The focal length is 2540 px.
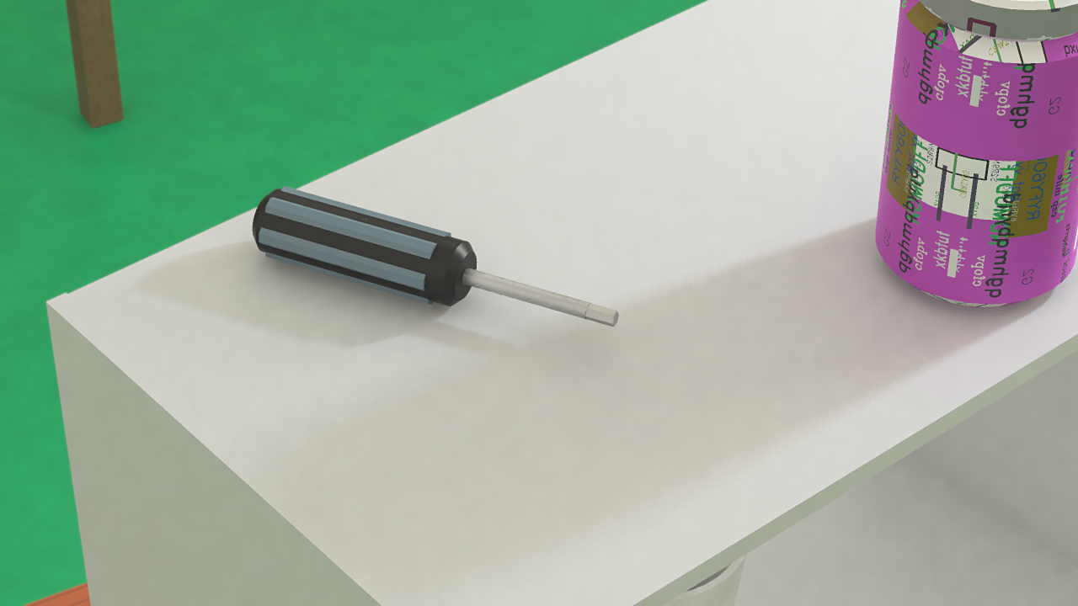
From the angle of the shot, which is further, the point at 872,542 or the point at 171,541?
the point at 872,542

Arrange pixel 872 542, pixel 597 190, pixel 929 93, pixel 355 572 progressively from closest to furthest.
pixel 355 572
pixel 929 93
pixel 597 190
pixel 872 542

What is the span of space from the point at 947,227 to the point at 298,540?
9.48 inches

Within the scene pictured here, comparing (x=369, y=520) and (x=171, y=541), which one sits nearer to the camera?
(x=369, y=520)

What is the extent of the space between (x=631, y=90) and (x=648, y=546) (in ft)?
0.83

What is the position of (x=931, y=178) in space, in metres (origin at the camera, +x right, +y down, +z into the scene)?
(0.130, -0.041, 0.841)

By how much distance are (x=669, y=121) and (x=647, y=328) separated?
125 millimetres

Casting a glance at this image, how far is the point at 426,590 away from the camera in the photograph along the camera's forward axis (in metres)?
0.76

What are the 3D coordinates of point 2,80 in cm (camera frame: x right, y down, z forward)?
(-72.4, -30.0, 342.8)

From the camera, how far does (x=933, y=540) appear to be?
113.1 cm

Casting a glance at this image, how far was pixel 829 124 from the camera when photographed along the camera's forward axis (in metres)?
0.96

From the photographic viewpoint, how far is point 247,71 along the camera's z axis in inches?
135.76

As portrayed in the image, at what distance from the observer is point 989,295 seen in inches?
33.87

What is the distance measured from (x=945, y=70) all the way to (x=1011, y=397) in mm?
323

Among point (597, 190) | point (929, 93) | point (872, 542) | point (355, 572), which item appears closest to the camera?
point (355, 572)

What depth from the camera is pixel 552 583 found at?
76.5cm

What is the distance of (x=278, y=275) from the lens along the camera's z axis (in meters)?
0.88

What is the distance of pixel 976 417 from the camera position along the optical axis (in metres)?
1.13

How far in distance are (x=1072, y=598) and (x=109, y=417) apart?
17.89 inches

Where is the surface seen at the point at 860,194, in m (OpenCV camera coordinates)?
(0.117, -0.039, 0.922)

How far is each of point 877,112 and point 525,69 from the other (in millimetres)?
2507

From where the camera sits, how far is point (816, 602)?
110.1cm
